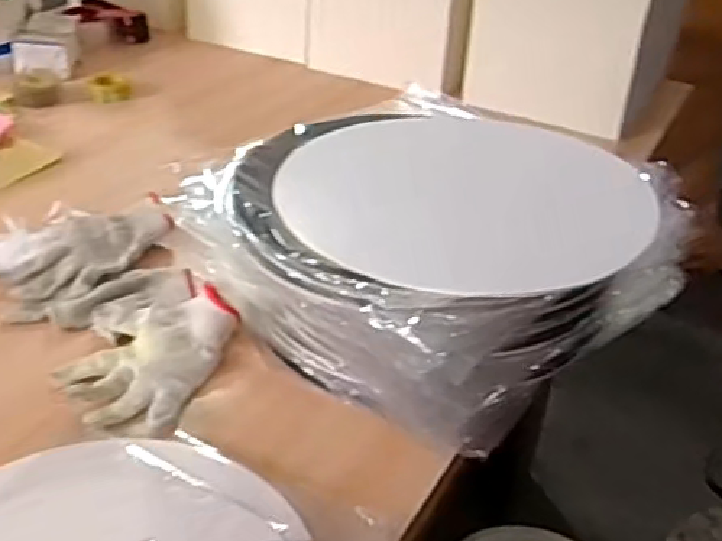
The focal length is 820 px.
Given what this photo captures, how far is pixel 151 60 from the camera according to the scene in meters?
1.448

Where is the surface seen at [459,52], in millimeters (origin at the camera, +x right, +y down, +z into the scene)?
(157, -348, 1312)

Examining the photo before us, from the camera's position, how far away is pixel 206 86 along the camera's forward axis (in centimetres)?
131.1

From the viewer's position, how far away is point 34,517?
1.808 feet

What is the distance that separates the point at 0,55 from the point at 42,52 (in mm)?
78

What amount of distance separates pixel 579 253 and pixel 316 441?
287mm

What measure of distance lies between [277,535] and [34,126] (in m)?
0.785

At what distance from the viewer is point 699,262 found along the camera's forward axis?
2.443 meters

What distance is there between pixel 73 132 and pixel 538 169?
0.677 metres

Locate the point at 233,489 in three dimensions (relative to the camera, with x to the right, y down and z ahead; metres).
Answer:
(-0.094, 0.161, 0.599)

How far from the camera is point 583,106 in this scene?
124.6 centimetres

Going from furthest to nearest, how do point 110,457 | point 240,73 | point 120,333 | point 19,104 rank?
point 240,73 > point 19,104 > point 120,333 > point 110,457

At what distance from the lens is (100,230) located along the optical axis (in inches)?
33.71

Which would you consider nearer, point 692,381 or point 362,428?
point 362,428

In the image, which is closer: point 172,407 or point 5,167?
point 172,407

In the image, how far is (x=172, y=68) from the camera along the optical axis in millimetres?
1397

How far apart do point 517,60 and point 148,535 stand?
37.93 inches

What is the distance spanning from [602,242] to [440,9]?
70.3 centimetres

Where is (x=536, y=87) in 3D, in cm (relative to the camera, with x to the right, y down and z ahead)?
(27.1, -28.3, 127.5)

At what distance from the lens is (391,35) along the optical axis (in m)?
1.352

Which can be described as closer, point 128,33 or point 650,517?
point 128,33

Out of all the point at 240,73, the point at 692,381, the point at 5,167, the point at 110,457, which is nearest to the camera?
the point at 110,457

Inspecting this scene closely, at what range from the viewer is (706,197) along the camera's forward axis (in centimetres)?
225.0
